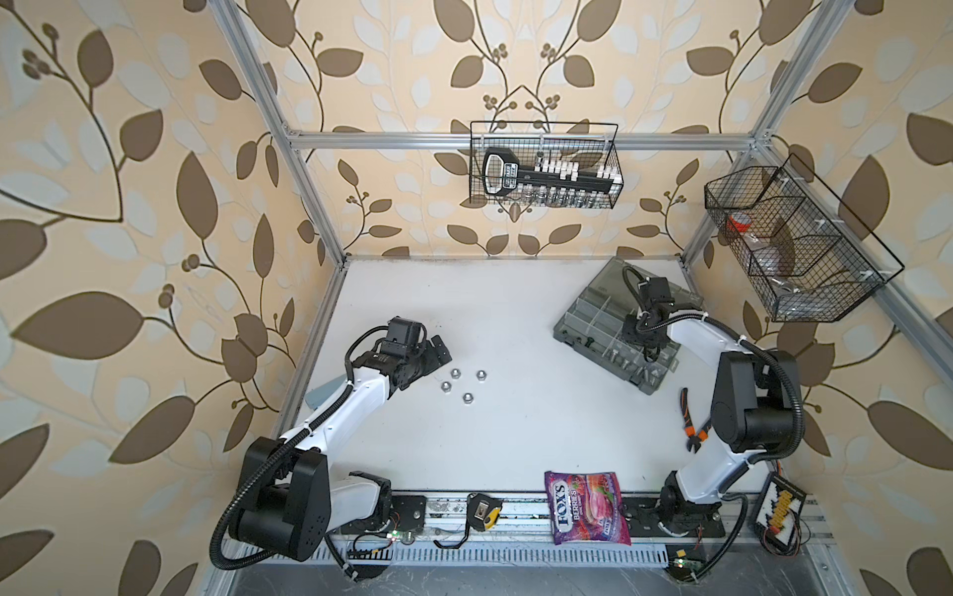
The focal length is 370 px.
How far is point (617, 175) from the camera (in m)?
0.835
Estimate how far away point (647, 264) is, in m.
1.207
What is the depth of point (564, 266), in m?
1.213
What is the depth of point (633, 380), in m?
0.911
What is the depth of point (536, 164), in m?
0.829
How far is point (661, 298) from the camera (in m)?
0.771
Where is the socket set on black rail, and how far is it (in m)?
(545, 183), 0.864 m
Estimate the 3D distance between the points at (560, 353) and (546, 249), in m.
0.392
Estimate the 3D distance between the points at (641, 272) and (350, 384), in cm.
97.4
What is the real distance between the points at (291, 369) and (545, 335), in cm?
71.6
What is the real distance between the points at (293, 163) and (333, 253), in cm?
32.6
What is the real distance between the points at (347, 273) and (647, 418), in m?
0.987
